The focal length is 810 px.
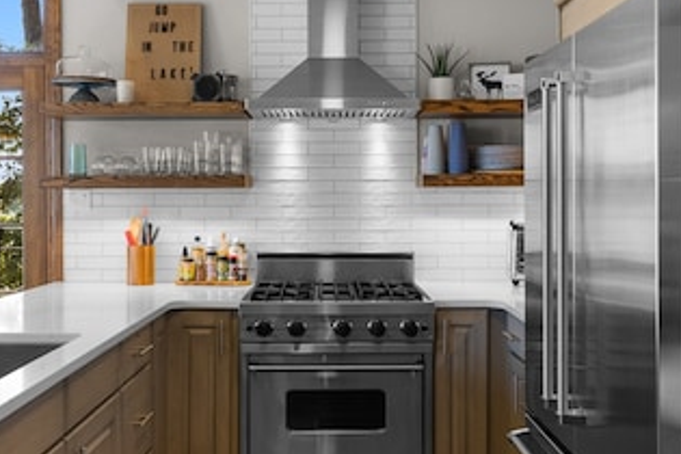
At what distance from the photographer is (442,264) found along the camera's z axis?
4.29m

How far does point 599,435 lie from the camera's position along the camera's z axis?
6.58ft

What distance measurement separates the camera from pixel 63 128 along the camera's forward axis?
4253 mm

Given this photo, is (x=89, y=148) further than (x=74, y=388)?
Yes

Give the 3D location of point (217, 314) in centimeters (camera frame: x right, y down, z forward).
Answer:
(-54, 38, 358)

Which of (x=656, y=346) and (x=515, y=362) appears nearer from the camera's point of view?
(x=656, y=346)

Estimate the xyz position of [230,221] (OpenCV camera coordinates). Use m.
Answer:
(-0.58, -0.03, 4.27)

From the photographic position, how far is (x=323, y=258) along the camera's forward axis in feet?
13.9

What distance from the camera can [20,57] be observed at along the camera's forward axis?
424 cm

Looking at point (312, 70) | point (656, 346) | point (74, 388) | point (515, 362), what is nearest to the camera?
point (656, 346)

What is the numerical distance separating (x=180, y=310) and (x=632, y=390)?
222cm

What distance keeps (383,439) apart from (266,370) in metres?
0.58

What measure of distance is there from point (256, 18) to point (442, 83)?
3.44 ft

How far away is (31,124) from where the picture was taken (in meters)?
4.27

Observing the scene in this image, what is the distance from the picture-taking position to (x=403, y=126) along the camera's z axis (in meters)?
4.25

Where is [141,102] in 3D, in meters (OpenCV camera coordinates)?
(-1.01, -0.63, 4.07)

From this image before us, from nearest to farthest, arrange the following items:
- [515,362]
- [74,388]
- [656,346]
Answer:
1. [656,346]
2. [74,388]
3. [515,362]

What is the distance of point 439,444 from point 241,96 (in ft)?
6.60

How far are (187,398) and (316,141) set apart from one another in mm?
1495

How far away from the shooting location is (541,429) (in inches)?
99.4

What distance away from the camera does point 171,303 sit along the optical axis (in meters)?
3.50

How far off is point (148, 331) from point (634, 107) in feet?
7.09

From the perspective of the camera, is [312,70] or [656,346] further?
[312,70]
